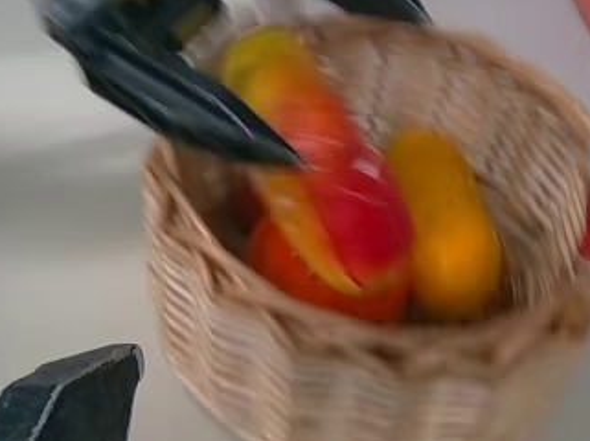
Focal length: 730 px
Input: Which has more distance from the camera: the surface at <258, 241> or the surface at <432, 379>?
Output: The surface at <258, 241>
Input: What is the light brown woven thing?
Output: It is a wicker basket.
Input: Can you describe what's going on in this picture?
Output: Dark gripper fingers reach over a wicker basket on a pale surface. Inside the basket are several brightly coloured items that look like fruit, in red, orange and yellow. The picture is somewhat blurred.
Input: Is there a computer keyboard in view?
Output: No, there is no keyboard in view.
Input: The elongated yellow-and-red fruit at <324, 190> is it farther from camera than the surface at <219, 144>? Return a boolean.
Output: True
